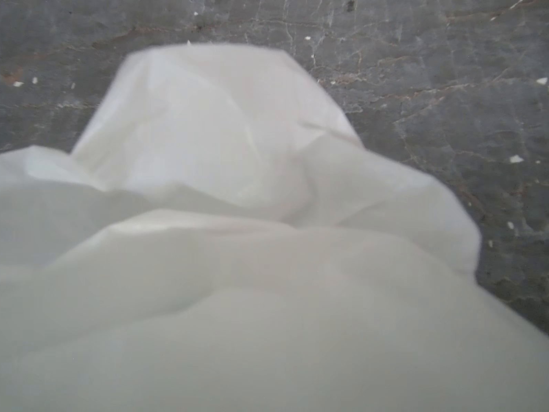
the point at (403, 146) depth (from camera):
16.2 centimeters
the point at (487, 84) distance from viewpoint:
17.3 centimeters
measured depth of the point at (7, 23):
16.0 centimeters
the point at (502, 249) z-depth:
15.5 centimeters
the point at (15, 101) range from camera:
14.9 centimeters
